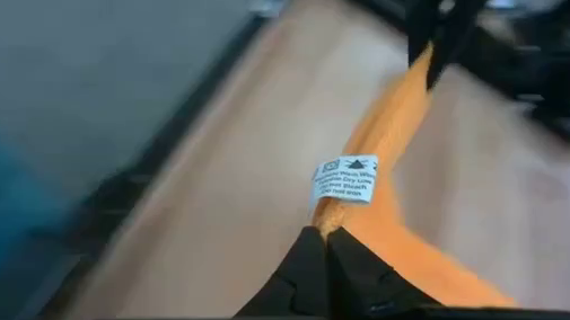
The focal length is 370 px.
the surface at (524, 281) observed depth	0.33m.
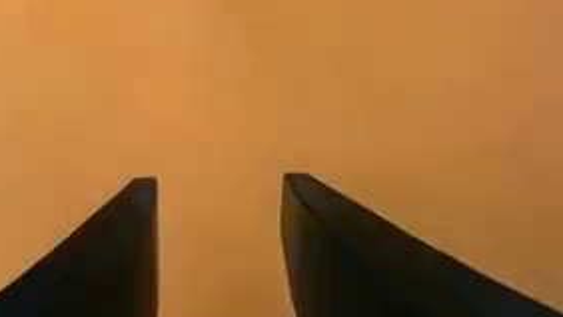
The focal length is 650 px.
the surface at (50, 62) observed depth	0.17m.
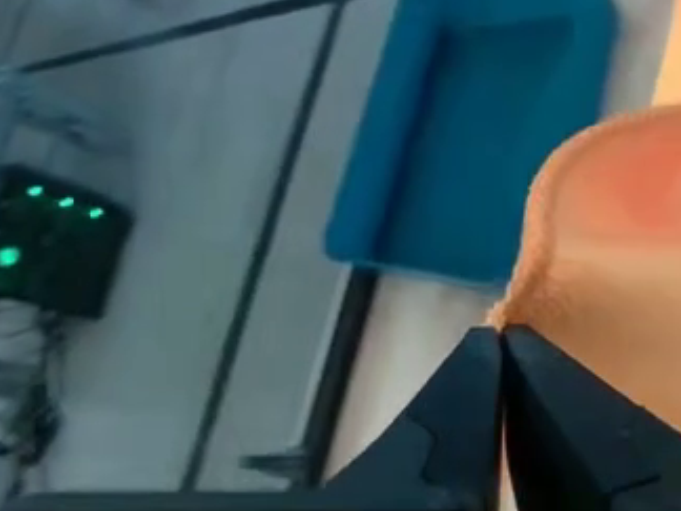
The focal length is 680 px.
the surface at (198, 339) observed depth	2.31m.
